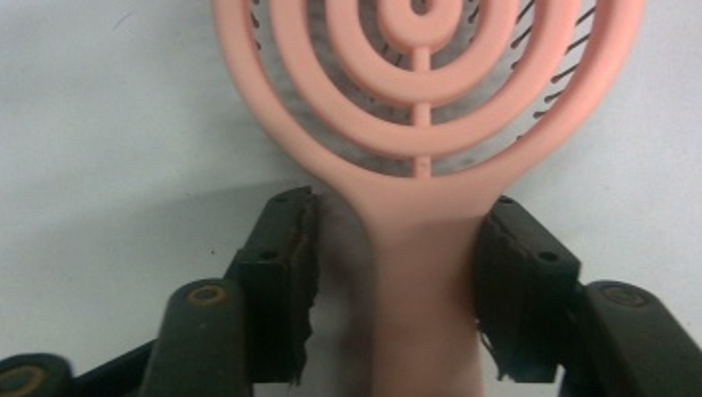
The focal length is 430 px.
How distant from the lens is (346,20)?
69mm

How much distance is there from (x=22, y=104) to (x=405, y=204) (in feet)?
0.32

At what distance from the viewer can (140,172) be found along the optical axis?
106 mm

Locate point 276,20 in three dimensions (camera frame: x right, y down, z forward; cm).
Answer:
(-1.2, -2.8, 6.8)

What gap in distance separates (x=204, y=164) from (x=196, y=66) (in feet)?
0.08

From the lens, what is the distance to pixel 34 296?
10.6 cm

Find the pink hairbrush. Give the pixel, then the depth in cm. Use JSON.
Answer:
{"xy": [425, 120], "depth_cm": 7.3}

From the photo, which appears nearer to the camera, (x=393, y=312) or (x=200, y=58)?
(x=393, y=312)

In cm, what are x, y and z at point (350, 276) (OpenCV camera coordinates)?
(0.0, 2.0, 10.8)

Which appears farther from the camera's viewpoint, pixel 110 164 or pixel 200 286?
pixel 110 164

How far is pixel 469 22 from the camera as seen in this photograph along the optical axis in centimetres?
10.1

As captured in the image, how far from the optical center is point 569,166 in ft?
0.36

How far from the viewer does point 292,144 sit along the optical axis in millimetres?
72

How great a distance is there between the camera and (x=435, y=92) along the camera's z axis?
0.07m

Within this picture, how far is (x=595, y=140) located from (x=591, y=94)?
0.04m

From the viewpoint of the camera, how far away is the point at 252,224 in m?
0.11

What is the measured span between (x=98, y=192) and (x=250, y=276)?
0.06 meters
